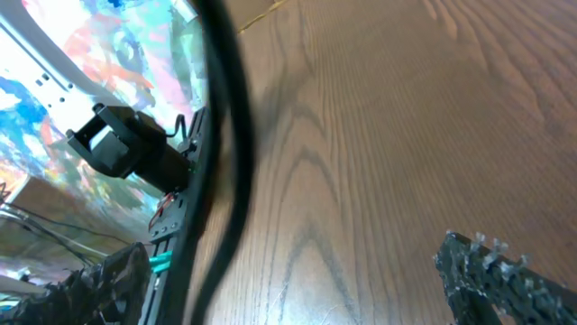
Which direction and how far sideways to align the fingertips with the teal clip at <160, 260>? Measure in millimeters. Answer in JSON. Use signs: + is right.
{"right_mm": -156}
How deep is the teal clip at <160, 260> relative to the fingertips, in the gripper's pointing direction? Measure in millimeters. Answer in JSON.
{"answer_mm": 204}
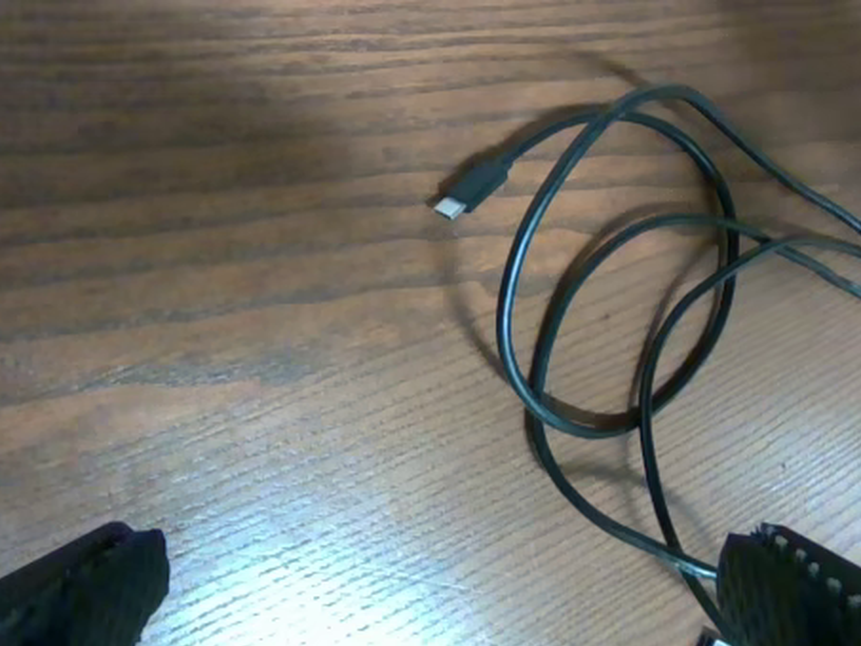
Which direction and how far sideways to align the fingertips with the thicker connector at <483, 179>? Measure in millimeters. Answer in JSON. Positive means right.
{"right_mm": 13}
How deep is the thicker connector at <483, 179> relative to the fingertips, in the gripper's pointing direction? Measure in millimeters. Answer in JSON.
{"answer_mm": 142}
